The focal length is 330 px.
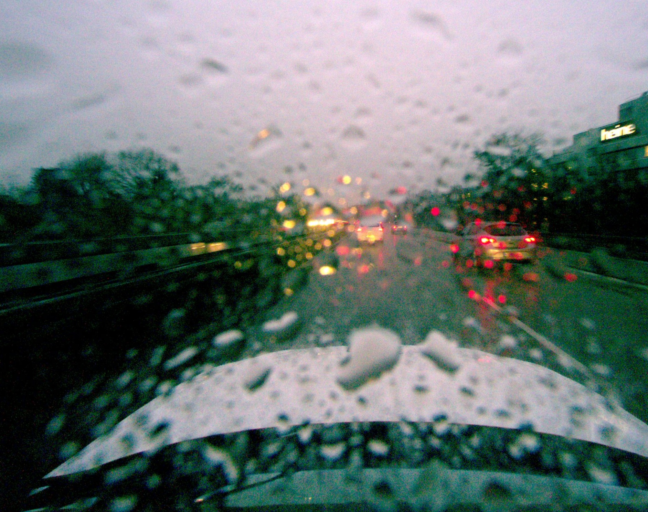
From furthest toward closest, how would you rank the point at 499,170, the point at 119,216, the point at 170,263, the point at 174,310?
the point at 119,216 → the point at 499,170 → the point at 170,263 → the point at 174,310

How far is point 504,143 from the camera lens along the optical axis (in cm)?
2501

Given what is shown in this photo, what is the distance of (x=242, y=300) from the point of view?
22.4 feet

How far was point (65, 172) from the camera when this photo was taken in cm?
2269

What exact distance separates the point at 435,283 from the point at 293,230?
7.04 meters

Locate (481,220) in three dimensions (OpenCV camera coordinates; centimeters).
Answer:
(434, -95, 864)

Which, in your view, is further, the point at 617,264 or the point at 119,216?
the point at 119,216

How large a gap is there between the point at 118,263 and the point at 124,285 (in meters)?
0.37

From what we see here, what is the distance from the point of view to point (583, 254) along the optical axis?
12728 mm

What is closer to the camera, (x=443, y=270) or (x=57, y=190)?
(x=443, y=270)

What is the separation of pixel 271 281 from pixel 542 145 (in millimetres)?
27035

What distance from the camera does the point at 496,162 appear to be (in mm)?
26858

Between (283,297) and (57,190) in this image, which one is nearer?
(283,297)

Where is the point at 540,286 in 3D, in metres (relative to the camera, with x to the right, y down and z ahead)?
(5.72, 0.83, 8.23)

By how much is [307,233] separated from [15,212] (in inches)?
979

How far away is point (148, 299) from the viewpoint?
4637 millimetres

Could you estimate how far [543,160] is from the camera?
2513cm

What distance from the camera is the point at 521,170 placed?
87.0 ft

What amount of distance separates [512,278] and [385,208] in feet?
39.2

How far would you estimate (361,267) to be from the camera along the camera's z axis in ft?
66.8

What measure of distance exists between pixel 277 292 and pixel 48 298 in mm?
4011

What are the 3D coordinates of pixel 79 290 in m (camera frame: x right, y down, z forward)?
(-2.80, 0.36, 4.41)

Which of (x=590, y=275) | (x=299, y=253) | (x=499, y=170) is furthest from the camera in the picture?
(x=499, y=170)
